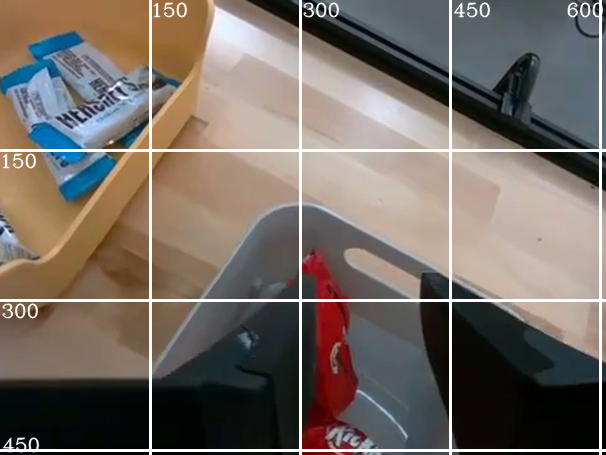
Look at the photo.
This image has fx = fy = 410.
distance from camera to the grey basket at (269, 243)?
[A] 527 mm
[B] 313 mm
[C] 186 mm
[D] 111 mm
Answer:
C
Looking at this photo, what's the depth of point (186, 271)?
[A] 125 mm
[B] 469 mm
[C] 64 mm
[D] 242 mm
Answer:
D
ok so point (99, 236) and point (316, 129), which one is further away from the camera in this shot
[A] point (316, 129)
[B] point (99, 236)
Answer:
A
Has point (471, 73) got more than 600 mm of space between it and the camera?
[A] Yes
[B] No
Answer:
A
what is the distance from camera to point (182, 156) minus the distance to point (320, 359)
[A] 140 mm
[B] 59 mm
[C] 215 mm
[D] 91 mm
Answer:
D
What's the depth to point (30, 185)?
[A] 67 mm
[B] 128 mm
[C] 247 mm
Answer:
C
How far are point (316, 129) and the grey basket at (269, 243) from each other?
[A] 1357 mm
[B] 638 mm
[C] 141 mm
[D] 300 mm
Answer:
C
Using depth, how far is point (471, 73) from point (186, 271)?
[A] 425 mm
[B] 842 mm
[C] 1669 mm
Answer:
C
